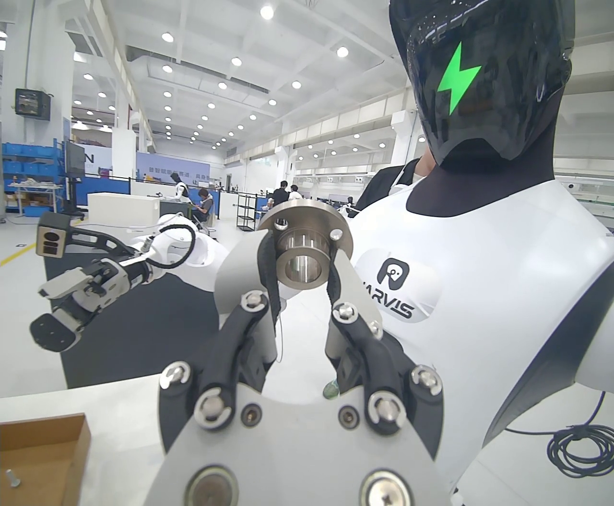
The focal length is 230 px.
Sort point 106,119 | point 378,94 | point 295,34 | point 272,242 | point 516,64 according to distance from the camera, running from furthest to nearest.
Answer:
point 106,119, point 378,94, point 295,34, point 516,64, point 272,242

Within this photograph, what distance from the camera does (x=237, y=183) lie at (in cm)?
734.0

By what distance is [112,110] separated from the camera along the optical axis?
6.257m

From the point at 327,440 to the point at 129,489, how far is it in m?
0.566

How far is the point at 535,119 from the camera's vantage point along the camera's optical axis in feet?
0.681

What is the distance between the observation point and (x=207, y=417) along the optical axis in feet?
0.186

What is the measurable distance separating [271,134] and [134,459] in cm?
869.3

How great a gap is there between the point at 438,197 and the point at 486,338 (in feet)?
0.536

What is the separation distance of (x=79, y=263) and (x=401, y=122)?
612.6 centimetres

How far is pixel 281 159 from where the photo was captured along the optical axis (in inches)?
285.16

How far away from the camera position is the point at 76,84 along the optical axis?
5.367 m

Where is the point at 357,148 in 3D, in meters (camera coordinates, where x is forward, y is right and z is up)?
(6.989, 1.782, 3.325)

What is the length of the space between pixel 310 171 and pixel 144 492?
7.960m

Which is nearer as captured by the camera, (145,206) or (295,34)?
(145,206)

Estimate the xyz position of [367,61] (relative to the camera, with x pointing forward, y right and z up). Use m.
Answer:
(4.610, 1.425, 4.103)

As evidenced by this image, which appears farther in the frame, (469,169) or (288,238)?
(469,169)

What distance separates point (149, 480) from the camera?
38.1 cm

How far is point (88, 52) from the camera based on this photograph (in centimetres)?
457.9

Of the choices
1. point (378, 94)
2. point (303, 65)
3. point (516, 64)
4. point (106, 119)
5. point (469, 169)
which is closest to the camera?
point (516, 64)

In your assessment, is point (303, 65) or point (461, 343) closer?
point (461, 343)

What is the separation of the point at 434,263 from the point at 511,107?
0.175 m

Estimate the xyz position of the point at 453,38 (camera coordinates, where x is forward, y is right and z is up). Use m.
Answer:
(0.202, 0.150, 0.212)

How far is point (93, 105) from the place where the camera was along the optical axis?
5.942 m
